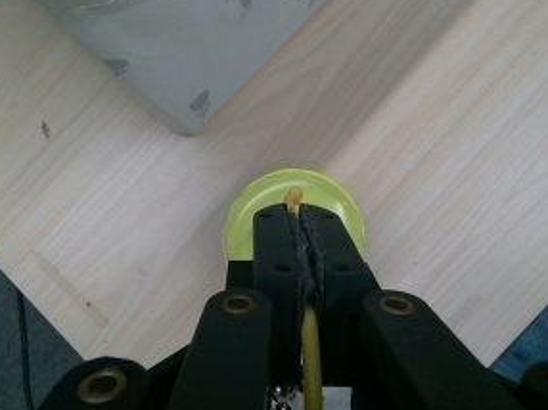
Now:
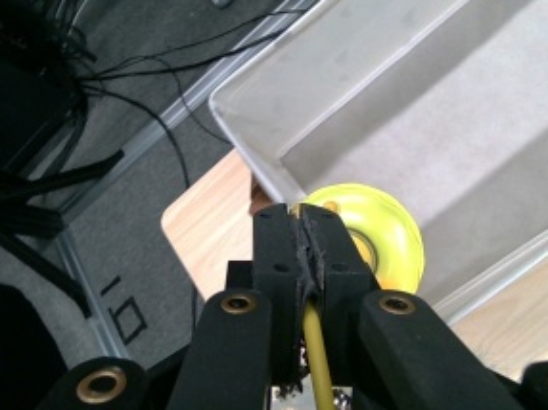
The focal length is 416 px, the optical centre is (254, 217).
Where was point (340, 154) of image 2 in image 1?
out of view
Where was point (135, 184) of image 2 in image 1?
out of view
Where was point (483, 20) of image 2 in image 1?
out of view
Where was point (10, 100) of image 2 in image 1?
out of view
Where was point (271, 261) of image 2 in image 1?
on the gripper
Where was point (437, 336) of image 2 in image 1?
on the gripper
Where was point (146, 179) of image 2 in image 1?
out of view
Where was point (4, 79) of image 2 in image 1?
out of view
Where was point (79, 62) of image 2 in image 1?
out of view
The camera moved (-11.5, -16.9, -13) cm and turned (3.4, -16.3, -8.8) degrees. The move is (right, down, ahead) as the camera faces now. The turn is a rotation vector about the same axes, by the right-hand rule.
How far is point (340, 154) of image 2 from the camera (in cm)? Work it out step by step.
Match in image 1: out of view, so can't triangulate
Depth ≈ 52.1 cm
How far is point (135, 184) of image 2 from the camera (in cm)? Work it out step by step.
Match in image 1: out of view, so can't triangulate
Depth ≈ 143.9 cm
